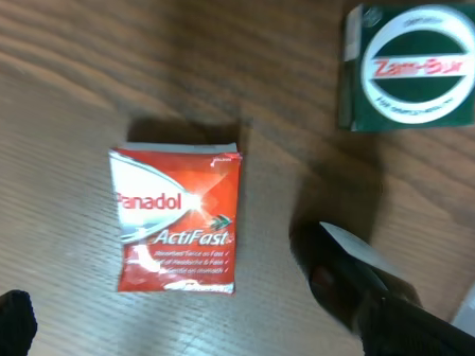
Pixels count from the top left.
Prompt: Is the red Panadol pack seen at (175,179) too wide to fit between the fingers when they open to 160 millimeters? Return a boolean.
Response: false

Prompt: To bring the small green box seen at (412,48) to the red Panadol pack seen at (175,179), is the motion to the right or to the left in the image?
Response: left

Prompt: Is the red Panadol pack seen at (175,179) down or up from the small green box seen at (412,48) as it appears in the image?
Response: down

